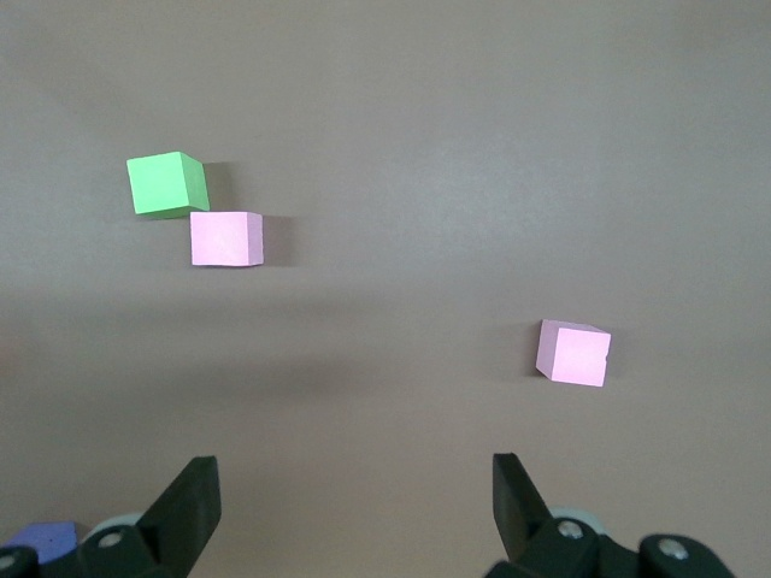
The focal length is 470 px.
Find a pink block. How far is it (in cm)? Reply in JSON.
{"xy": [571, 348], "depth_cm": 51.9}
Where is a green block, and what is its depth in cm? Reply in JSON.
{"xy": [166, 181], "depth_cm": 50.6}
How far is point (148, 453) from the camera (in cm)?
59.4
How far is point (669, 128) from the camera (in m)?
0.550
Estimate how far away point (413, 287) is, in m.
0.572
